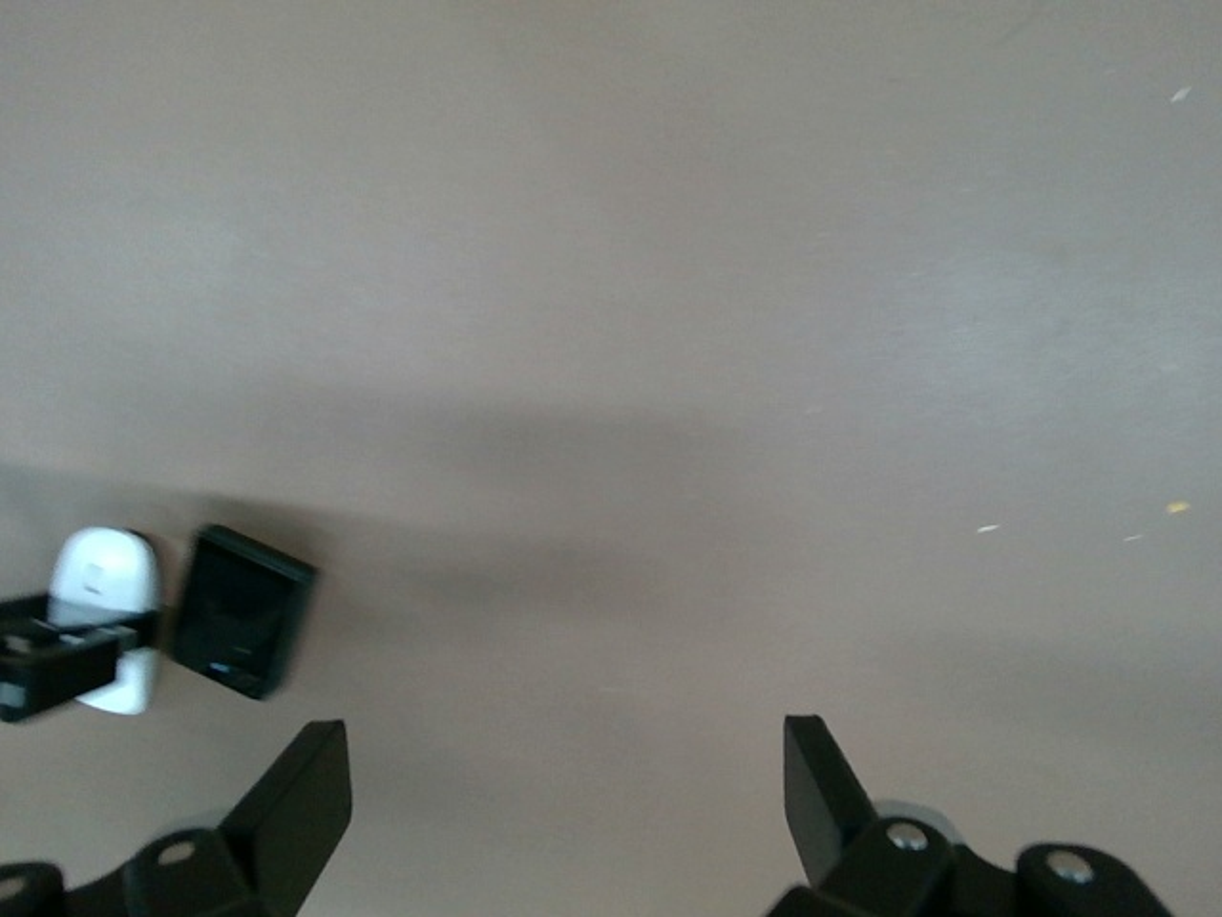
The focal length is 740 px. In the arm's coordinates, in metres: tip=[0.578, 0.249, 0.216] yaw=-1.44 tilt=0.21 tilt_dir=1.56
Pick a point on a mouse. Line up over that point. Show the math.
Mouse: pixel (100, 583)
Going straight down, the gripper lands at: (679, 541)
Offset right in the picture: about -0.333 m
Offset up in the picture: about -0.029 m
Picture right, in the arm's axes = (cos(yaw), sin(yaw)) = (cos(-1.44), sin(-1.44)) = (0.130, -0.991)
Picture up, in the arm's axes = (-sin(yaw), cos(yaw)) = (0.991, 0.130)
Move = offset right * picture right + offset up * picture up = -0.333 * (0.130, -0.991) + (-0.029) * (0.991, 0.130) = (-0.072, 0.326) m
New position = tip + move = (0.578, 0.249) + (-0.072, 0.326) = (0.506, 0.575) m
Distance to move = sqrt((-0.072)^2 + 0.326^2) = 0.334 m
Lined up before moving (within 0.02 m)? 0.334 >= 0.02, so no
